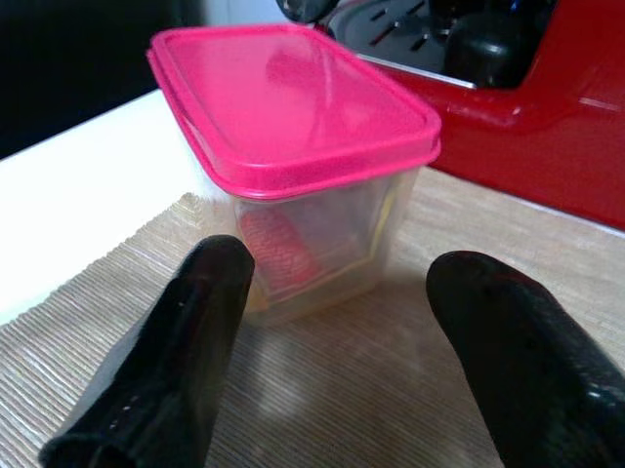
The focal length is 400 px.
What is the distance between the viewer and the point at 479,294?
0.261 feet

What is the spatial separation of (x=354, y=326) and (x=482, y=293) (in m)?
0.06

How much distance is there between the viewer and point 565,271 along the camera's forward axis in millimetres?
164

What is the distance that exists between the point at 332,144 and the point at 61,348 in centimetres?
10.7

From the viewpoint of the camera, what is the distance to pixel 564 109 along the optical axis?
0.16m

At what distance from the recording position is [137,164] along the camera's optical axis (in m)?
0.20

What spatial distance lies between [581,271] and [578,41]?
0.299 feet

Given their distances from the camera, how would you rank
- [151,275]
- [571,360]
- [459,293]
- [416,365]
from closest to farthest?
[571,360], [459,293], [416,365], [151,275]

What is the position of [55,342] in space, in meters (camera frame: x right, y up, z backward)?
(-0.084, -0.037, -0.125)

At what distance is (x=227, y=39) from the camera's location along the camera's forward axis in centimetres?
15.0

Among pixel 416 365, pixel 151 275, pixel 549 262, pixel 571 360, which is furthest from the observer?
pixel 549 262

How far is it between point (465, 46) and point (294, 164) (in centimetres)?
15.0

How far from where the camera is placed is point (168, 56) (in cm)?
13.3

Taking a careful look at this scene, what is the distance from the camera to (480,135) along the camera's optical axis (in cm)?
18.2

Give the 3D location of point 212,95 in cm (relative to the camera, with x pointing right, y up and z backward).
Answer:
(-3.1, 4.0, -11.7)

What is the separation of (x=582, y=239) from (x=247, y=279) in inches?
6.35

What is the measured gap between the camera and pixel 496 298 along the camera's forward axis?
0.242 feet

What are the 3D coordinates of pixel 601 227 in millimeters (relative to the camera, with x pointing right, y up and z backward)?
(136, 1, -186)

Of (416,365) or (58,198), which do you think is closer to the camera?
(416,365)

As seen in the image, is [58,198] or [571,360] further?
[58,198]

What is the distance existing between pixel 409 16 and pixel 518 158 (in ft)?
0.53

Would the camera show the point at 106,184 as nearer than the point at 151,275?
No

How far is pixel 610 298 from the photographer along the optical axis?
15.6cm
